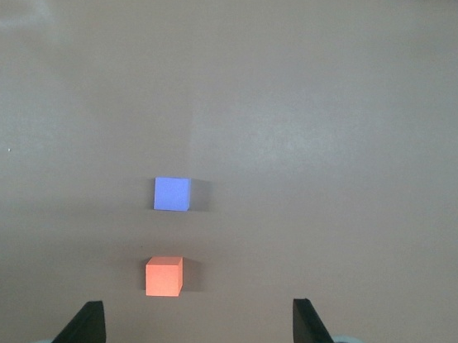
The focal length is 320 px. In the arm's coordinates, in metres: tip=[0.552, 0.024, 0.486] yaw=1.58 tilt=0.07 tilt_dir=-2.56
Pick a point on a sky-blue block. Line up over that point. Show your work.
Sky-blue block: pixel (173, 191)
Spot straight below the gripper: (222, 204)
Gap right in the image: about -0.089 m
Gap up in the image: about 0.033 m
Image right, in the arm's axes = (cos(yaw), sin(yaw)) = (cos(1.58), sin(1.58)) = (-0.009, 1.000)
Image up, in the arm's axes = (-sin(yaw), cos(yaw)) = (-1.000, -0.009)
Move = gap right * image right + gap up * image up = -0.089 * (-0.009, 1.000) + 0.033 * (-1.000, -0.009) = (-0.032, -0.089) m
Goal = tip + move = (0.552, 0.024) + (-0.032, -0.089) = (0.520, -0.065) m
Length of the move = sqrt((-0.032)^2 + (-0.089)^2) = 0.095 m
Already lined up (within 0.02 m)? 0.095 >= 0.02, so no
